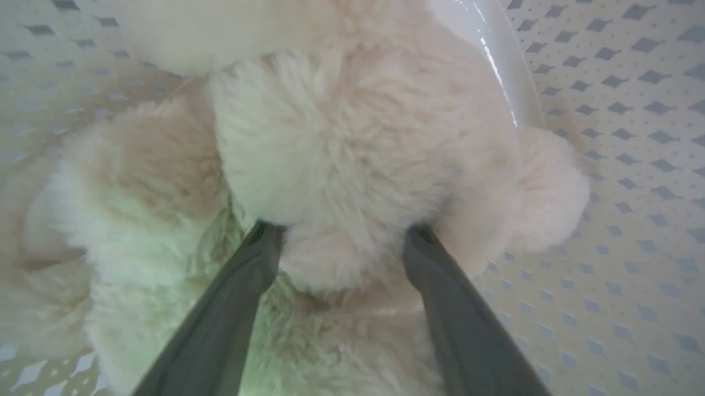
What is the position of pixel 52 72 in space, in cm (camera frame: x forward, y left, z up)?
(9.8, 11.7, 4.7)

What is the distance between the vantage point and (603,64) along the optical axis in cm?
10.5

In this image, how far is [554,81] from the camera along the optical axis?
0.130 meters

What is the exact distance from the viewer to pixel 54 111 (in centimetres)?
11.2

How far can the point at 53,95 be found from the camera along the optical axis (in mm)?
106

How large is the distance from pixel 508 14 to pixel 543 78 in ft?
0.124

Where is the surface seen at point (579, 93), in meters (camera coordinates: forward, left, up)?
(0.121, -0.108, 0.047)

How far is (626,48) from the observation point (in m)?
0.094

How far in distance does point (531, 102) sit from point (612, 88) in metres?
0.042

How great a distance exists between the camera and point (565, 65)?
0.122 m

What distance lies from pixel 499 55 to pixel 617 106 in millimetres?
63

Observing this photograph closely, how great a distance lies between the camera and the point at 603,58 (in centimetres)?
10.4

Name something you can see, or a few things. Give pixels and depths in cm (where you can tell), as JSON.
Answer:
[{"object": "basket wall", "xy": [633, 109], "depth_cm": 10.1}, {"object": "plush", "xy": [358, 137]}]

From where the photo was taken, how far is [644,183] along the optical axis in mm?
110
